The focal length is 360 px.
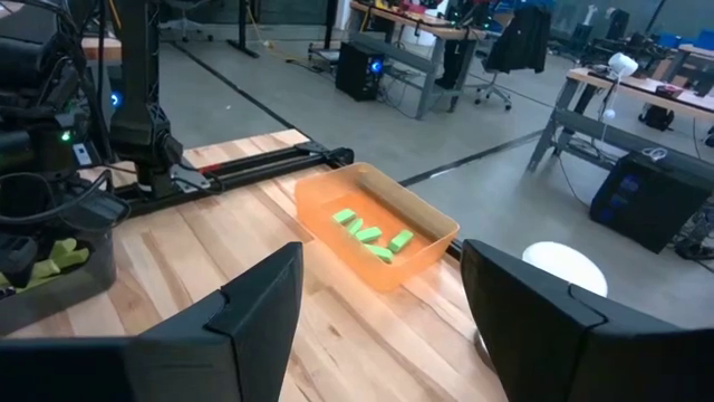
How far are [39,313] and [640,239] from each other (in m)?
2.932

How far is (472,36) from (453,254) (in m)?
3.242

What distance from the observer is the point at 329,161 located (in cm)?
86.0

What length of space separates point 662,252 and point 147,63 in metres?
2.994

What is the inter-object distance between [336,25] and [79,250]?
5.360 meters

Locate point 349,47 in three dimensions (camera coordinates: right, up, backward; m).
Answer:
(-0.069, 1.540, -3.636)

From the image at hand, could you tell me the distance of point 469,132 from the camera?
3.576 meters

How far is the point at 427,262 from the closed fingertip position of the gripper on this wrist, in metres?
0.524

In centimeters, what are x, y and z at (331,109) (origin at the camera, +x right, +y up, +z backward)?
(-23.7, 87.5, -348.7)

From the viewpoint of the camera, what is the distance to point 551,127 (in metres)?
2.948

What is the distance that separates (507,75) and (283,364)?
6.030 metres

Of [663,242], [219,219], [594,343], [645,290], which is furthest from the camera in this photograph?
[663,242]

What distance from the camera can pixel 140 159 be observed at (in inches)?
22.74

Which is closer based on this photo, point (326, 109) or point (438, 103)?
point (326, 109)

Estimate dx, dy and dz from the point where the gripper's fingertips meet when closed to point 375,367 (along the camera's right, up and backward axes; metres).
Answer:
(0.013, -0.193, -0.353)

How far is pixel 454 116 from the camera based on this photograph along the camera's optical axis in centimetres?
388.1

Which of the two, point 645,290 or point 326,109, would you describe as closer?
point 645,290

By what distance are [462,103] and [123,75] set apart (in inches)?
165.39

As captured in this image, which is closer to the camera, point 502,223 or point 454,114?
point 502,223

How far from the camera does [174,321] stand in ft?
0.205

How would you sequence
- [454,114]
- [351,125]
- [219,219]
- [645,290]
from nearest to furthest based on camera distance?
[219,219] → [645,290] → [351,125] → [454,114]

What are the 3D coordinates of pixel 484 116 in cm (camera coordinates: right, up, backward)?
(142.1, 94.3, -403.7)

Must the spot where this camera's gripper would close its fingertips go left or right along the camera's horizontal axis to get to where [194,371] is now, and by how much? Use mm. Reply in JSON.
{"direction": "left", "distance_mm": 32}

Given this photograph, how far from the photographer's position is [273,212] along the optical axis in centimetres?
68.8

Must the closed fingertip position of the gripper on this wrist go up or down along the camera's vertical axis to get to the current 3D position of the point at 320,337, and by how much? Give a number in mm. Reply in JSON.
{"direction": "down", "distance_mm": 163}

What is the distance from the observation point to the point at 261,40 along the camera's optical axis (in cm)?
513.4

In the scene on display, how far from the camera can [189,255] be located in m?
0.565
